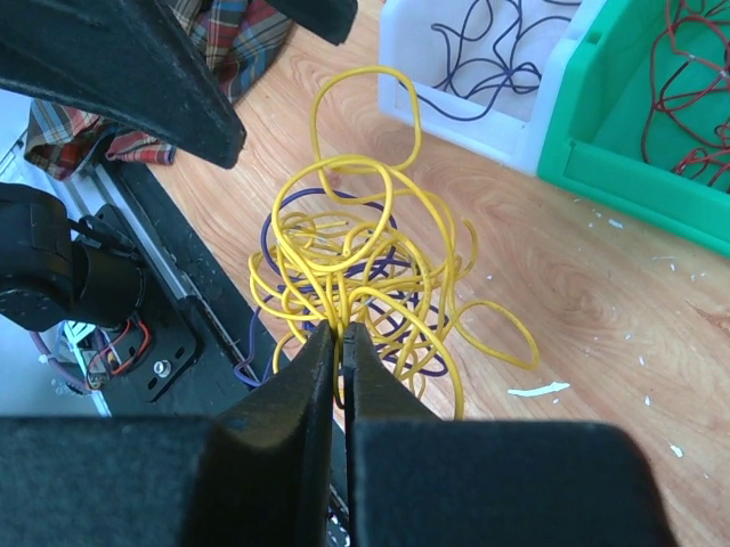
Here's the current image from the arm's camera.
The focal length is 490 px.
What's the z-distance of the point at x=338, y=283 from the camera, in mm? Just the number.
160

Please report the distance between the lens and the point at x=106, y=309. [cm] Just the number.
38.9

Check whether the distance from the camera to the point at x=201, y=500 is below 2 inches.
yep

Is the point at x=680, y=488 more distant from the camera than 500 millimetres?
nope

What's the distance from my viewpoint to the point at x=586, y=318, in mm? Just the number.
280

